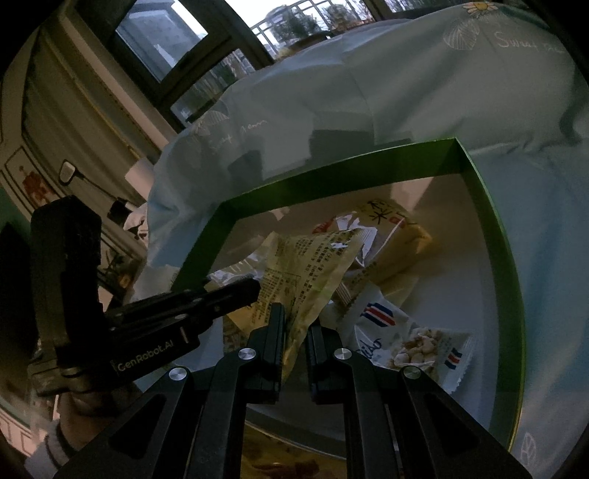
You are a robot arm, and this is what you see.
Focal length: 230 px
What is the distance between the camera and the spot at pixel (390, 170)? About 173 mm
Please compare the spot at pixel (124, 196) and the spot at pixel (369, 367) and say which is nearer to the camera. The spot at pixel (369, 367)
How much depth separates the spot at pixel (441, 288) from the spot at pixel (422, 123)? About 93 mm
Given 600 mm, is the spot at pixel (150, 169) nearer the camera than that? No
What's the 3D distance the spot at pixel (252, 169) to the spot at pixel (124, 196)? About 1479 mm
depth of the spot at pixel (252, 169) About 400 mm
